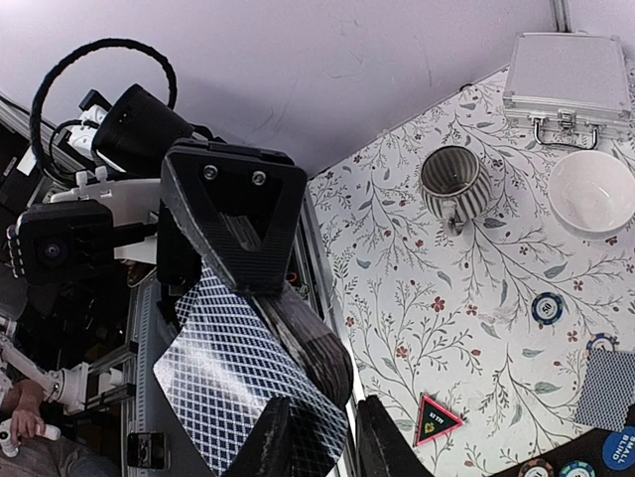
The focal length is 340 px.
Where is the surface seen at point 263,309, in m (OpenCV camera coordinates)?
(-0.015, 0.020, 0.091)

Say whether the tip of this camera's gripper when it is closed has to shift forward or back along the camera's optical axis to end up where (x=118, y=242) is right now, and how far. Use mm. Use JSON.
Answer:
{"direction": "forward", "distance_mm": 57}

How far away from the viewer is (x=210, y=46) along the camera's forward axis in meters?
0.497

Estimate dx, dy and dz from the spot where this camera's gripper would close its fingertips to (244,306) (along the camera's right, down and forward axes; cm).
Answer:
(-2.4, -3.1, 0.9)

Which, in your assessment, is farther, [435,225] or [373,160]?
[373,160]

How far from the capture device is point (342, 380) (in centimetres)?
8.4

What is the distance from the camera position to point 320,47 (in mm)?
538

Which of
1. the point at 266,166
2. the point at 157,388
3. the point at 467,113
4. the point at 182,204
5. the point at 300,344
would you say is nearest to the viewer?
the point at 300,344

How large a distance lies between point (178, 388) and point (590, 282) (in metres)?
0.426

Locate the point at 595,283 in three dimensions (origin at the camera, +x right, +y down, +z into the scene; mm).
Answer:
(329, 56, 306)

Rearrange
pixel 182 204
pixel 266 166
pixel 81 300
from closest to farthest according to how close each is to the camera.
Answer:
1. pixel 182 204
2. pixel 266 166
3. pixel 81 300

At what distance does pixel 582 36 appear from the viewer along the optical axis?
0.393m

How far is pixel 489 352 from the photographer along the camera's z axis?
1.139 ft

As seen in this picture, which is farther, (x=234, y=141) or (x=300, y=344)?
(x=234, y=141)

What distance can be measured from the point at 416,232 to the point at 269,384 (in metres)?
0.429

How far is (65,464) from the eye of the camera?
0.621 meters

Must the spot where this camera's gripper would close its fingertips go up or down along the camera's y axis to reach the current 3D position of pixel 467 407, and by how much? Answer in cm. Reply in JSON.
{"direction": "down", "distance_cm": 14.3}

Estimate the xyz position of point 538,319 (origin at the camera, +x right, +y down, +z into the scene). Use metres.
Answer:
(0.256, 0.096, 0.330)

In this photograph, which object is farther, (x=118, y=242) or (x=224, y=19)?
(x=224, y=19)

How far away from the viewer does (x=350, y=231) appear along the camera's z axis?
553 mm

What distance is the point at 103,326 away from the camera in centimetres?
237.1

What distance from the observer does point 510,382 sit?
0.316 m

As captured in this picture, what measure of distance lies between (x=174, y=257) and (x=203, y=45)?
489 millimetres

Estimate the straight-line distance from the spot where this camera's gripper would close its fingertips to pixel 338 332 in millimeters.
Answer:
390

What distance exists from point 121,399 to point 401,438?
0.853 meters

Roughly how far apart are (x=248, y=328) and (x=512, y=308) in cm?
36.7

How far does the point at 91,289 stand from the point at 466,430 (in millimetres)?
3012
